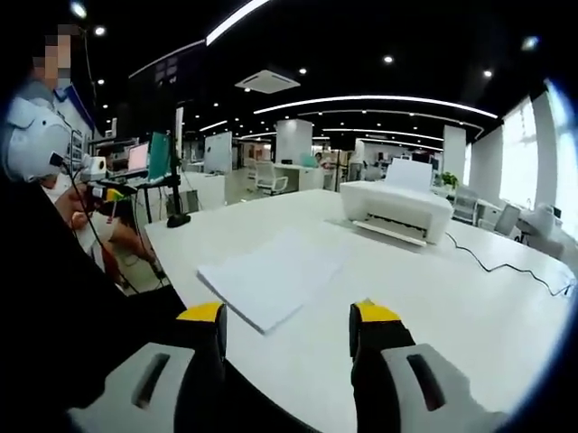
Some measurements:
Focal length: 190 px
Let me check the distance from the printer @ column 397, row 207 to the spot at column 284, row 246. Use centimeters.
41cm
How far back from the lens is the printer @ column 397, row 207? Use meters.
0.58m
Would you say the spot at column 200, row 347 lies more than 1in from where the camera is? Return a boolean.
true
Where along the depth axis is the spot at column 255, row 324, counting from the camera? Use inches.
10in
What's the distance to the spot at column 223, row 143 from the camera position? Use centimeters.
255cm
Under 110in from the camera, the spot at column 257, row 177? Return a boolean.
false
